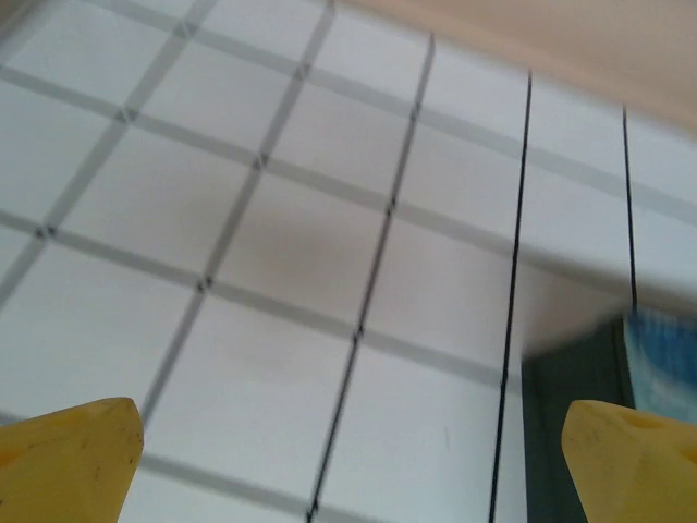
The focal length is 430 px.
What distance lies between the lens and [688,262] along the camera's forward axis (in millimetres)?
354

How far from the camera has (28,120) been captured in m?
0.29

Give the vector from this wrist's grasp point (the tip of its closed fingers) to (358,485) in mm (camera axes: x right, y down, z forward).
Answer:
(5, 87, 141)

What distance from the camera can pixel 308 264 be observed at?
0.934 feet

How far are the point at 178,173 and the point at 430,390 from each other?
22.0 cm

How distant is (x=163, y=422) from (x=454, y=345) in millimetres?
179

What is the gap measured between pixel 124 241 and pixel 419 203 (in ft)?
0.67

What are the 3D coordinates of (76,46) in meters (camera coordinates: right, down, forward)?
(-0.204, -0.164, 0.322)

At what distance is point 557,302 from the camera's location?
31.2 cm

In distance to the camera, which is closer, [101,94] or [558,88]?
[101,94]

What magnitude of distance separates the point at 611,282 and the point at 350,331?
212 mm

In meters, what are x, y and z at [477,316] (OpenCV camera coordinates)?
(0.089, 0.036, 0.294)

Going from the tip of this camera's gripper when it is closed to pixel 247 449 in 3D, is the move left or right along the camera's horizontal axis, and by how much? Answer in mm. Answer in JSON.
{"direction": "left", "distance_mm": 55}

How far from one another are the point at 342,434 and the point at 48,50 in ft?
1.12

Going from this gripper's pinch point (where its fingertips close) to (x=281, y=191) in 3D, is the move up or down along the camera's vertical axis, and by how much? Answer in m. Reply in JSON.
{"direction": "up", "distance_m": 0.085}

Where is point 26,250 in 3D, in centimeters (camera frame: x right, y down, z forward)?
(-18.9, -0.8, 25.2)

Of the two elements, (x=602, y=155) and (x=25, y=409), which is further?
(x=602, y=155)

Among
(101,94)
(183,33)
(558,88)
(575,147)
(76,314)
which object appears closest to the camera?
(76,314)

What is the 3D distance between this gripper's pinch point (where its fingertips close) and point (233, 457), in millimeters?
164

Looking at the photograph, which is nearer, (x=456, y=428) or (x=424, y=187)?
(x=456, y=428)

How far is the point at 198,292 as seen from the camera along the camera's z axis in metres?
0.26

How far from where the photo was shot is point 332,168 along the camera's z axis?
0.32m

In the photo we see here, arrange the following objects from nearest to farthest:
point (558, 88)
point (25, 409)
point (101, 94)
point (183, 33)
point (25, 409) → point (101, 94) → point (183, 33) → point (558, 88)

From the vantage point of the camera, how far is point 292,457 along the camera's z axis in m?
0.23

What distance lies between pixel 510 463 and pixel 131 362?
228 millimetres

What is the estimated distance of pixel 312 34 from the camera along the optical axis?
1.240ft

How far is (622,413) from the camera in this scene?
0.269ft
